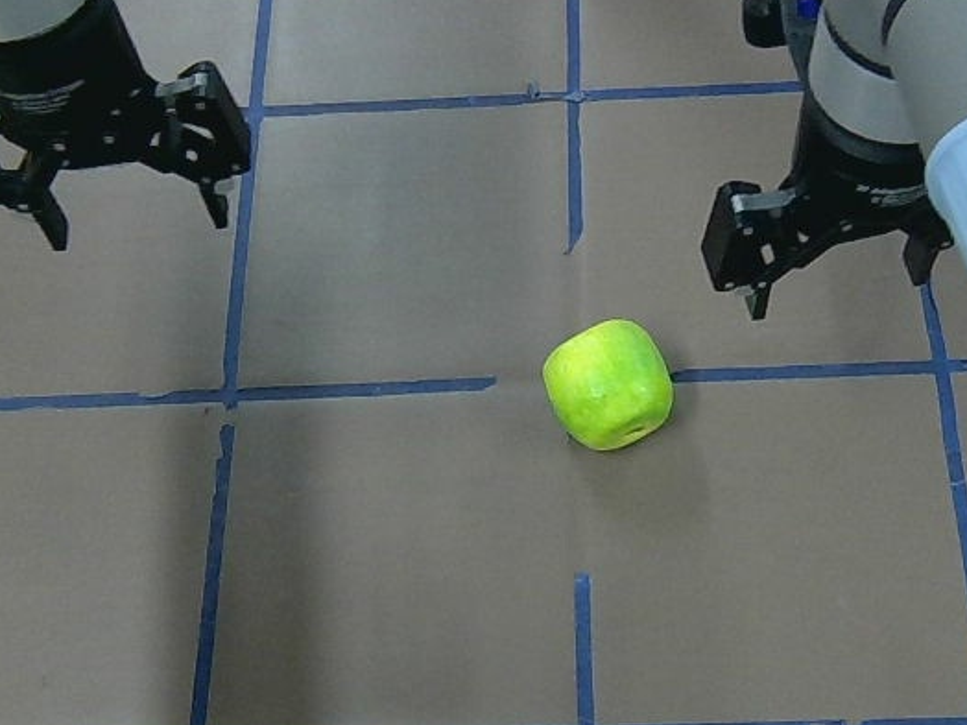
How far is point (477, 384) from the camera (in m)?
0.887
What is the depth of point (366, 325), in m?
0.908
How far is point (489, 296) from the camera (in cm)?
91.5
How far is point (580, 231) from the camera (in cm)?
93.5
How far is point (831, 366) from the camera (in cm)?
87.5
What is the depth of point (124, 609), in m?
0.835
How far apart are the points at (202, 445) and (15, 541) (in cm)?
13.7
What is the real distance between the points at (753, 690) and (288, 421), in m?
0.359
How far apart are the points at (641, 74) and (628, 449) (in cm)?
31.0
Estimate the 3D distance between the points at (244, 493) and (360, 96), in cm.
32.7
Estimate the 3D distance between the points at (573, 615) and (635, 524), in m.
0.072
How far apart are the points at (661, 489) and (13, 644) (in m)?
0.430
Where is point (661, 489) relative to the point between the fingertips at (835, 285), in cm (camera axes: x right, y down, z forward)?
-8.5, 12.3, 13.2
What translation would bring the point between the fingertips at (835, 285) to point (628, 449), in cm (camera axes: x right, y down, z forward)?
-10.6, 9.6, 14.5
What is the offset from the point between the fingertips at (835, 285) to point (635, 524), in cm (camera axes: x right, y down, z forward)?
-10.2, 14.5, 12.2
